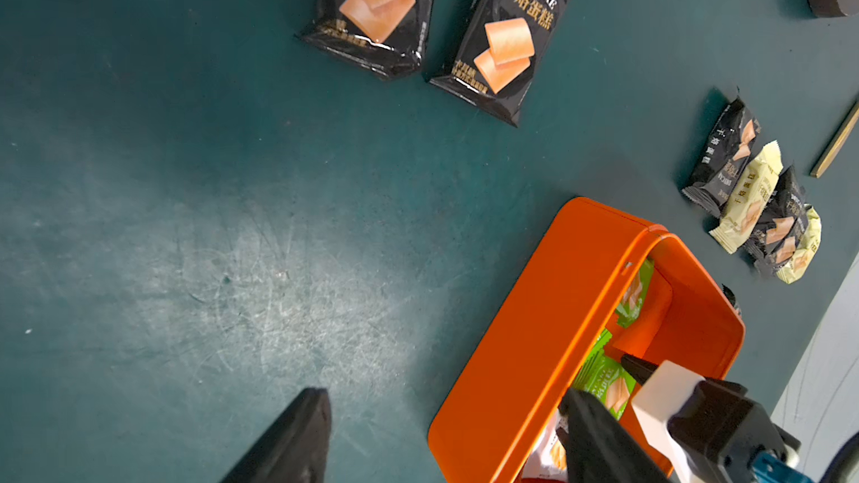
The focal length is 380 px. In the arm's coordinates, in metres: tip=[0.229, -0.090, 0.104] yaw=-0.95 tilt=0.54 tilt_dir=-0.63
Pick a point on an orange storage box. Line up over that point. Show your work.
Orange storage box: at (532, 340)
Where the gripper would land: (347, 262)
Error right in the picture ~ 0.087 m
Error up in the picture ~ -0.051 m
Picture right, in the arm's axes = (cos(yaw), sin(yaw)) = (cos(-0.95), sin(-0.95)) = (0.582, -0.813)
Picture up, in the arm's axes = (-sin(yaw), cos(yaw)) = (0.813, 0.582)
Move = error right * picture right + error up * picture up = 0.087 * (0.582, -0.813) + (-0.051) * (0.813, 0.582) = (0.009, -0.100) m
Target = tip + move = (0.229, -0.090) + (0.009, -0.100) = (0.238, -0.190) m
Length of the move = sqrt(0.009**2 + (-0.100)**2) = 0.100 m
Already lined up (within 0.02 m)? 0.100 >= 0.02, so no
